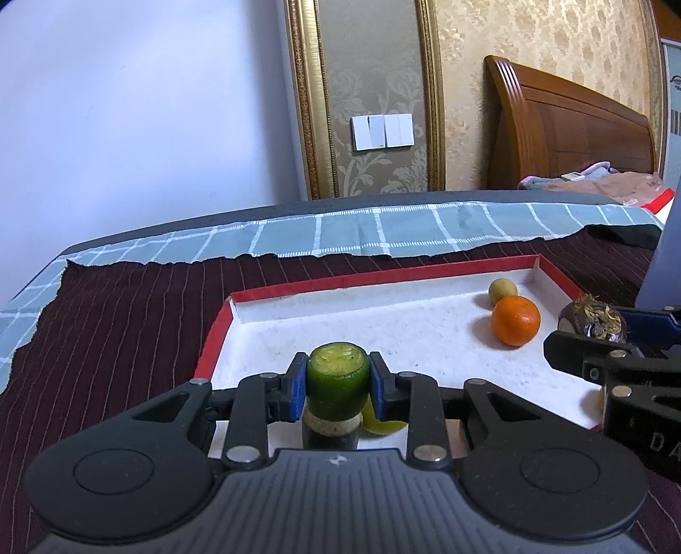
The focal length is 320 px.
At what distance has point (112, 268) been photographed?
432 mm

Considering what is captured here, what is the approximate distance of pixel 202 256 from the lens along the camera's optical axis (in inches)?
17.25

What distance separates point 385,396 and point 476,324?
191mm

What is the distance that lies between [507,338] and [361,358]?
0.151m

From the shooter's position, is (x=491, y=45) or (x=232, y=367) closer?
(x=232, y=367)

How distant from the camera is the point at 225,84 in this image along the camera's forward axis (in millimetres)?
662

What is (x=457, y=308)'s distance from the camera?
0.922 feet

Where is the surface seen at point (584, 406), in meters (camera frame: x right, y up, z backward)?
(0.182, -0.090, -0.170)

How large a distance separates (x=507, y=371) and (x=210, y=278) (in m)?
0.333

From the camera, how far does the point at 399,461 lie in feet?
0.191

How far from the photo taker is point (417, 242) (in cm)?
41.3

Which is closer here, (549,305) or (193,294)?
(549,305)

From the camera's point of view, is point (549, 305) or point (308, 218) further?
point (308, 218)

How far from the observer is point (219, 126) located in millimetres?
715

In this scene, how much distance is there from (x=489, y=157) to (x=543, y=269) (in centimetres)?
85.2

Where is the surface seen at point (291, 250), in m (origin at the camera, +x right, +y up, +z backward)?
(-0.061, 0.044, -0.421)

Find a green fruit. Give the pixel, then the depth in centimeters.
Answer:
(339, 374), 13.1 centimeters

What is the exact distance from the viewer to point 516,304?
22.6 centimetres
